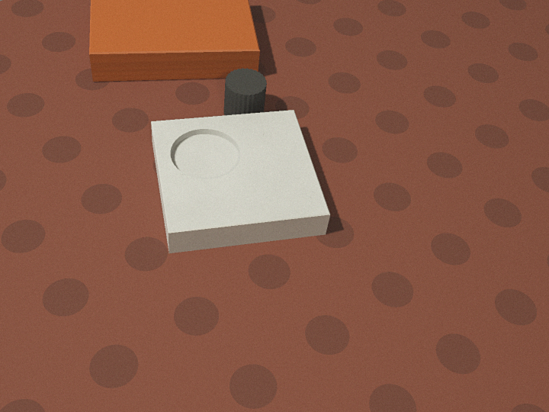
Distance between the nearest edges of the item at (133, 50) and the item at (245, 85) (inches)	0.7
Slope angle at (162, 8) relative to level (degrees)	0
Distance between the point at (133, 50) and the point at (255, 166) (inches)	4.2
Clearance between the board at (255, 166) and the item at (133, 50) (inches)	1.9
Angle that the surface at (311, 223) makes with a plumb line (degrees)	0
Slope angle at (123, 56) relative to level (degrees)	87
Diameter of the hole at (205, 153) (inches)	1.4
